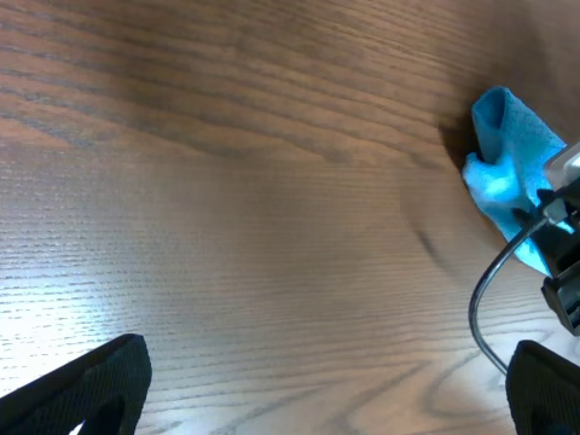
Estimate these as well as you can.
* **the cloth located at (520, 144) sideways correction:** right: 16.0 cm
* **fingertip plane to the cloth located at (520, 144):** 24.4 cm
